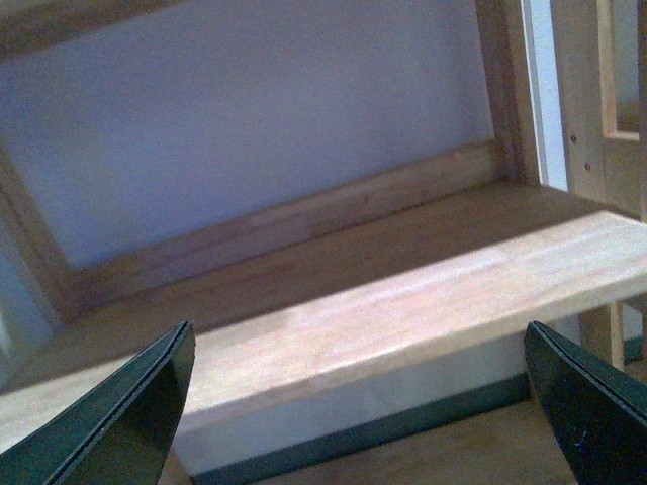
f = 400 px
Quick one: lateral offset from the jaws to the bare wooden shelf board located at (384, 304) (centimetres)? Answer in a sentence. It's 4.5 centimeters right.
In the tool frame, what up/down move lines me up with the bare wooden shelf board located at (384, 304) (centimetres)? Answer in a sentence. Move the gripper 15.1 centimeters down.
